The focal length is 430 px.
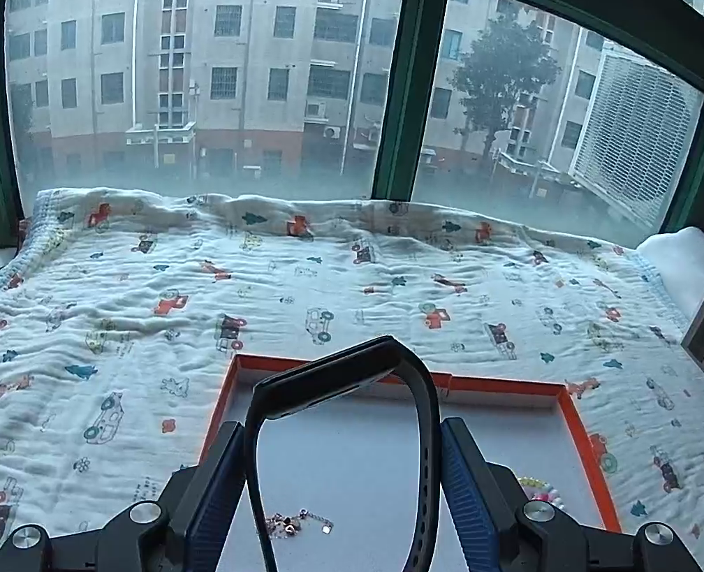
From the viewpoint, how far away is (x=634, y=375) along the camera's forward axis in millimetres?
437

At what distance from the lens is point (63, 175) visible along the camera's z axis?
0.536 metres

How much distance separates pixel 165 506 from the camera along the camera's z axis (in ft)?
0.244

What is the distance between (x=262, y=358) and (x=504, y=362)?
251 mm

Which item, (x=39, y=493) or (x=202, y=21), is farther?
(x=202, y=21)

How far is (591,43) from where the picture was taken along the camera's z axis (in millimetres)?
523

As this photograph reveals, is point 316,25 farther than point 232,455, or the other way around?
point 316,25

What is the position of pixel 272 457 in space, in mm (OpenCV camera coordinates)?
(-60, 128, 301)

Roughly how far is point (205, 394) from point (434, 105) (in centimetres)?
48.0

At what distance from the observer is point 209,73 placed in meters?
0.506

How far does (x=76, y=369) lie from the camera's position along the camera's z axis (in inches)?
13.24

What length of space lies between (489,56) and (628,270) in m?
0.423

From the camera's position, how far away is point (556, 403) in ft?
1.217

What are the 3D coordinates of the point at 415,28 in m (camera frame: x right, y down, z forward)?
(0.083, -0.332, 0.479)

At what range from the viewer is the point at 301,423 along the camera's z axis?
1.088ft

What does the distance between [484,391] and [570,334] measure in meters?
0.201

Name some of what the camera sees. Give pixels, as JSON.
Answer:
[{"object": "black wristband", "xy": [416, 411]}]

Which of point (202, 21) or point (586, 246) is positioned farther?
point (586, 246)
